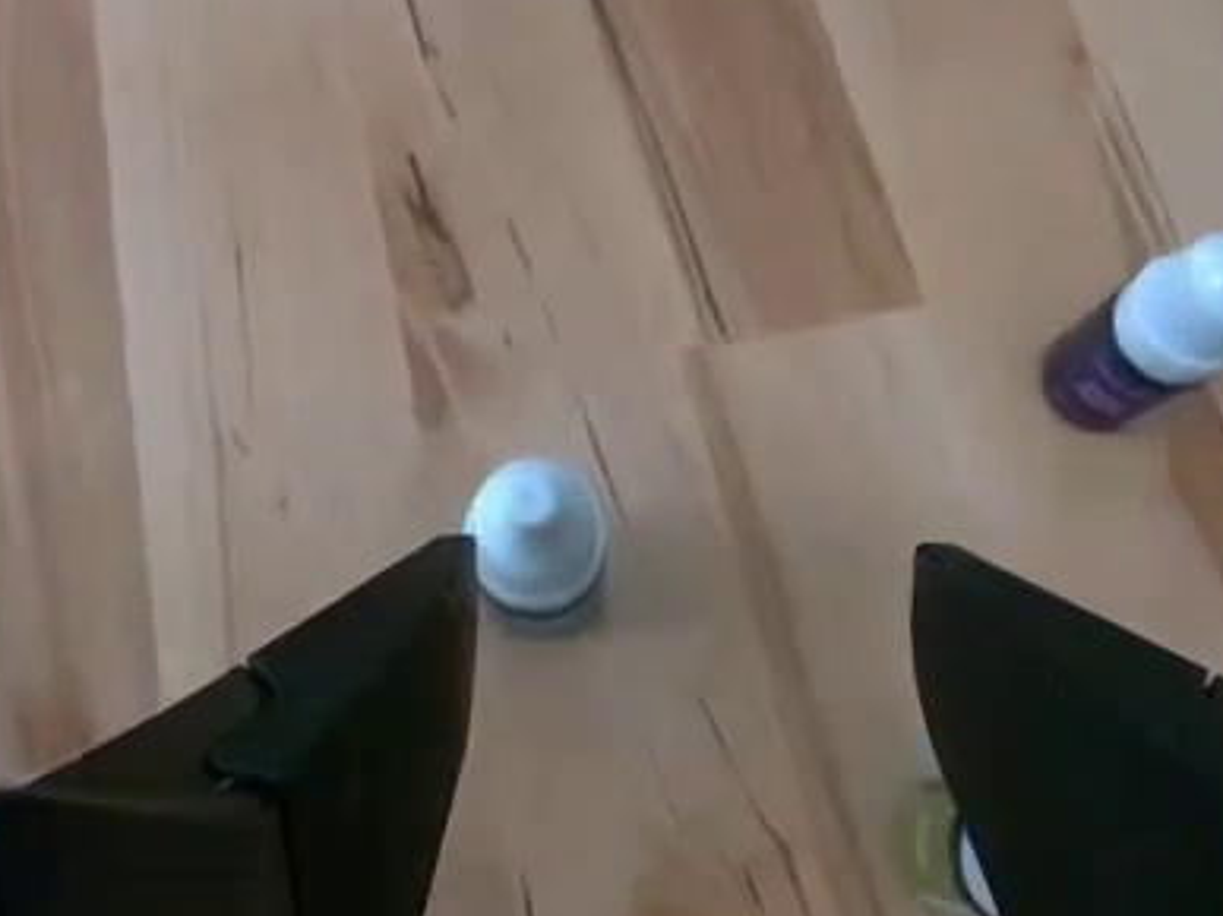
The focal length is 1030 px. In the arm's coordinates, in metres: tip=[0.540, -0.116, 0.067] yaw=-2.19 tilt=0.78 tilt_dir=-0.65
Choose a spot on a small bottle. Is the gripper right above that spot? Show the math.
Small bottle: at (1177, 323)
Spot straight below the gripper: (679, 678)
Error right in the image ≈ 0.067 m
Error up in the image ≈ 0.042 m
Image right, in the arm's axes = (cos(yaw), sin(yaw)) = (cos(-2.19), sin(-2.19)) = (-0.580, -0.814)
Image up, in the arm's axes = (-sin(yaw), cos(yaw)) = (0.814, -0.580)
Move = error right × image right + error up × image up = 0.067 × (-0.580, -0.814) + 0.042 × (0.814, -0.580) = (-0.005, -0.079) m
Target = tip + move = (0.540, -0.116) + (-0.005, -0.079) = (0.535, -0.195) m
Length of the move = √((-0.005)² + (-0.079)²) = 0.079 m
Lined up (within 0.02 m)? 0.079 ≥ 0.02, so no
